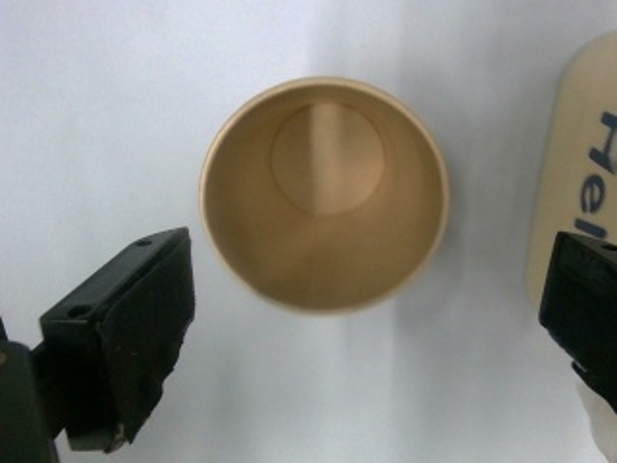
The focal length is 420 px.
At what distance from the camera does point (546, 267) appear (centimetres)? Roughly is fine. I'd say 19cm.
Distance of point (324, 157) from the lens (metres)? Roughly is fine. 0.20m from the camera.
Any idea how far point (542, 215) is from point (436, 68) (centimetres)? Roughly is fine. Best guess: 8cm.
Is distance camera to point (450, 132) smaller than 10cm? no
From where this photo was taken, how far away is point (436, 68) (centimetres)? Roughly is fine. Around 18cm.
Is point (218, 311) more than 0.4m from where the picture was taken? no
